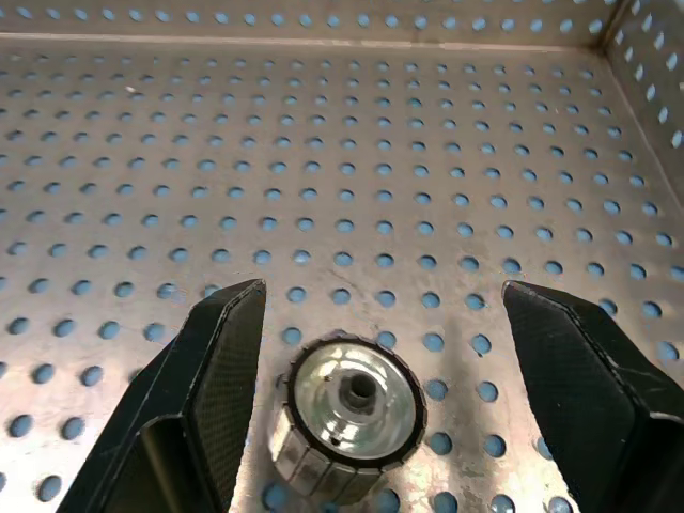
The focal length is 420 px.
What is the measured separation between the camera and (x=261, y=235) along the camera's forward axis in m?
0.165

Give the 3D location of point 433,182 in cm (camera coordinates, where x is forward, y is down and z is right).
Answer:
(18.1, -3.3, 4.2)

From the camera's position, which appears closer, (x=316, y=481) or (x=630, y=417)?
(x=630, y=417)

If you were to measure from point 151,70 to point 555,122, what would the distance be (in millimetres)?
211

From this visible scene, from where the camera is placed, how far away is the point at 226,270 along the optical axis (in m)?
0.156

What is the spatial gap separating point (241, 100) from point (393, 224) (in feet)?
0.343

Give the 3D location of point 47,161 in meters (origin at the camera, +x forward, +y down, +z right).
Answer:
(0.186, -0.044, -0.130)

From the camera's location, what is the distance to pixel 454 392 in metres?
0.133

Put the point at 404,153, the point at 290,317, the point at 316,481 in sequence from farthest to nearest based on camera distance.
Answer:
the point at 404,153, the point at 290,317, the point at 316,481

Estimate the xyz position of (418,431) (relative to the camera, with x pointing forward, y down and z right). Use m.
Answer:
(0.098, 0.041, 0.019)

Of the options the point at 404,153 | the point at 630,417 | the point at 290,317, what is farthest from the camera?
the point at 404,153

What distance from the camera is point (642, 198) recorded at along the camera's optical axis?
17.8cm

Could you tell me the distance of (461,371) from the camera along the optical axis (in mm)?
136

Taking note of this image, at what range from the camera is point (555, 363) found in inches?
3.16

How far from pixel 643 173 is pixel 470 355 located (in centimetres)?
12.6

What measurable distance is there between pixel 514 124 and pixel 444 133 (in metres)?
0.037

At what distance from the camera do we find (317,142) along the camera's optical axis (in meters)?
0.193

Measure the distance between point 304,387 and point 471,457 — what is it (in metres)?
0.059

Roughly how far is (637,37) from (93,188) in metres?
0.272

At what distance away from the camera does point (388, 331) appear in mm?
143

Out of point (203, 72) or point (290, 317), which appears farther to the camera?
point (203, 72)

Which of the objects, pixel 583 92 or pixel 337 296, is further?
pixel 583 92

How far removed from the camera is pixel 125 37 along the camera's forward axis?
236 millimetres
